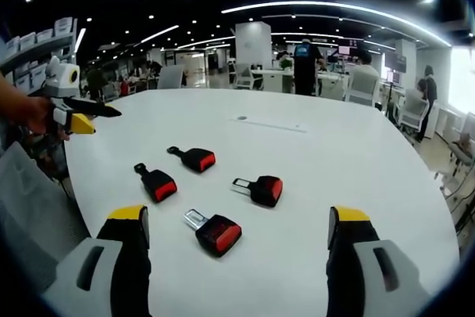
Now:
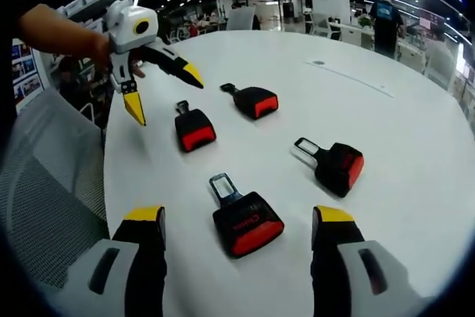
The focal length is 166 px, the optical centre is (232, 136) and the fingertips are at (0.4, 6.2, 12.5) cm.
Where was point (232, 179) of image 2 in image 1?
[199, 211]
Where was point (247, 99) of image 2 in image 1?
[193, 158]
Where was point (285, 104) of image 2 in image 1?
[220, 158]
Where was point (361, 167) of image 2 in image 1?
[281, 186]
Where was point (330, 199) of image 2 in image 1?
[266, 210]
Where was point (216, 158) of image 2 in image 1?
[181, 202]
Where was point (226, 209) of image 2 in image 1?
[202, 227]
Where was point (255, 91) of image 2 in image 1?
[197, 152]
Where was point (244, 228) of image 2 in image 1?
[219, 233]
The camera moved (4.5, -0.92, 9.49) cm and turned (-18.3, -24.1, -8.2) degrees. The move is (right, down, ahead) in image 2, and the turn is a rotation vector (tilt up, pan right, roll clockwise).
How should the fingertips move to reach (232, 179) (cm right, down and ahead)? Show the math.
Same point in image 1: (199, 211)
Lens distortion: too large to triangulate
Estimated depth ≈ 18.6 cm
Right of the camera = (x - centre x) × depth / focal length = (232 - 232) × 18.6 / 166 = 0.0 cm
Down from the camera = (y - centre y) × depth / focal length = (179 - 136) × 18.6 / 166 = 4.8 cm
Offset = (right, down, depth) - fingertips = (0.0, 4.8, 18.6) - (0.4, 6.2, 12.5) = (-0.4, -1.4, 6.1) cm
Between the fingers? no
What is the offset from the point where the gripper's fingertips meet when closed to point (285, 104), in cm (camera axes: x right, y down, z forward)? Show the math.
Same point in image 1: (220, 158)
Lens distortion: small
Corrected for the turn = (220, 158) rotated by (18.3, 24.1, 8.2) degrees = (294, 107)
Disparity in x = 294 - 285 = 9 px, too small to triangulate
Estimated depth ≈ 28.4 cm
Right of the camera ≈ 9.6 cm
Down from the camera ≈ -5.8 cm
Offset = (right, down, depth) - fingertips = (9.6, -5.8, 28.4) - (0.4, 6.2, 12.5) = (9.2, -12.0, 15.9) cm
Between the fingers? no
